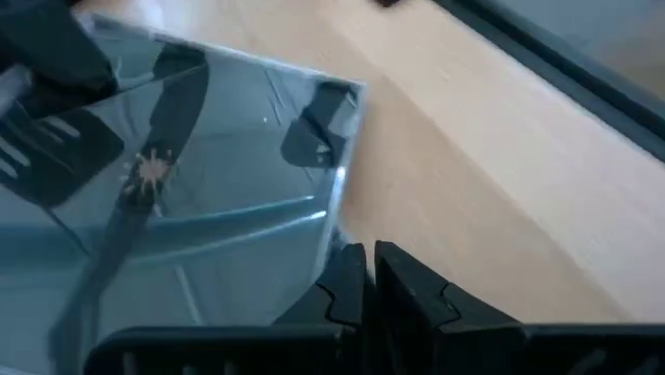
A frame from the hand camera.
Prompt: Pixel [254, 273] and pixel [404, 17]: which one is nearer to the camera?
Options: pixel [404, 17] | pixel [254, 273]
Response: pixel [254, 273]

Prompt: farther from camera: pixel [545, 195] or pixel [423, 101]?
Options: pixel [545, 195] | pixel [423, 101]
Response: pixel [423, 101]

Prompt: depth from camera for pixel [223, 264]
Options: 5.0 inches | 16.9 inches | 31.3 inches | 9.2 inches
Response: 5.0 inches

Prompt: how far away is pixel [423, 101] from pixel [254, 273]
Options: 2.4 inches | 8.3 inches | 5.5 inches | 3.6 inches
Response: 3.6 inches

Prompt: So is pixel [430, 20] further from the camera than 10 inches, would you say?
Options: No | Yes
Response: No

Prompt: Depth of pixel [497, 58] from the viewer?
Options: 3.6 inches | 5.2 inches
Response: 5.2 inches

